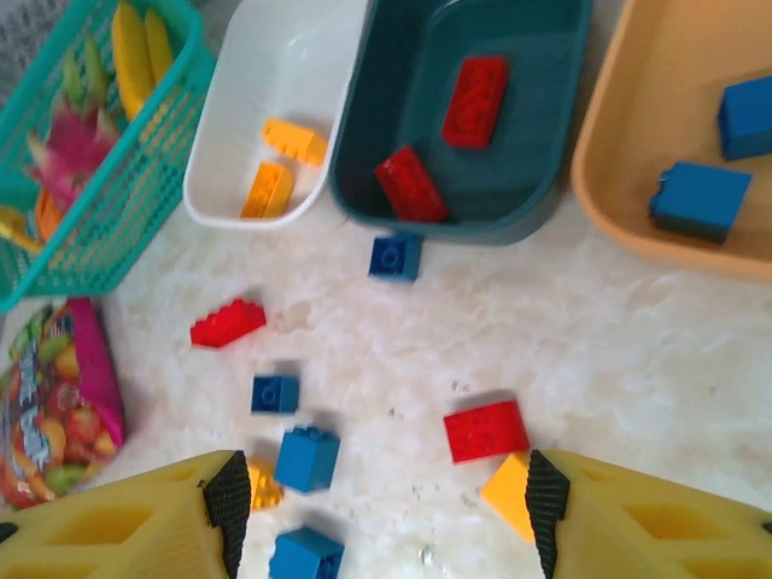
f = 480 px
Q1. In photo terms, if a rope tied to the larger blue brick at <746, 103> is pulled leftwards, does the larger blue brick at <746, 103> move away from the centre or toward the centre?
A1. toward the centre

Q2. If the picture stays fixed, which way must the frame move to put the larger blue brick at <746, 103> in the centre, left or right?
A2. right

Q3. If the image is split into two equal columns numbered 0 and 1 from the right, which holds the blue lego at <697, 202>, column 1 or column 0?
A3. column 0

